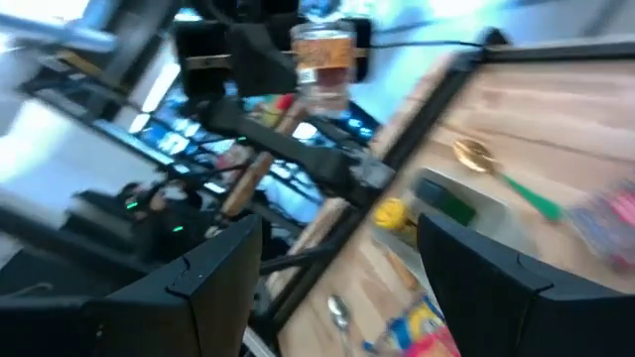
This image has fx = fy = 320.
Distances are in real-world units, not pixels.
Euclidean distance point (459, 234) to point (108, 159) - 4.185 m
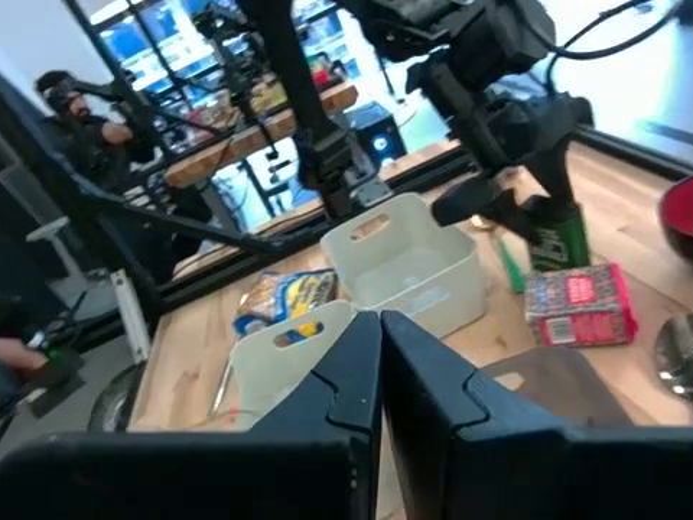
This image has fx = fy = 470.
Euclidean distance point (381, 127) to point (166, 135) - 1.061 m
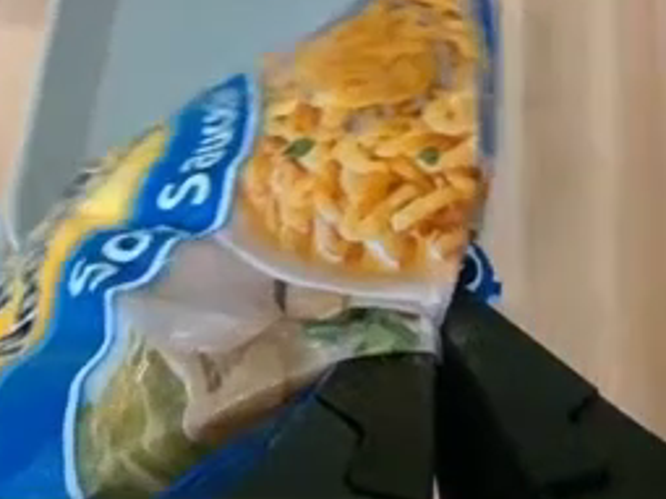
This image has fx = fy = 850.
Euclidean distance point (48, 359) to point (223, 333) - 0.023 m
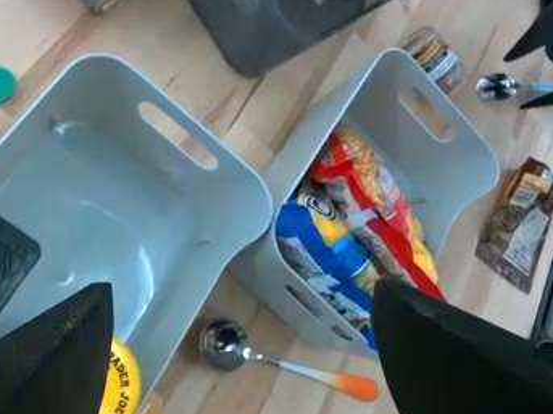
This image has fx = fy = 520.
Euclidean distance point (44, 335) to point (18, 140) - 0.225 m
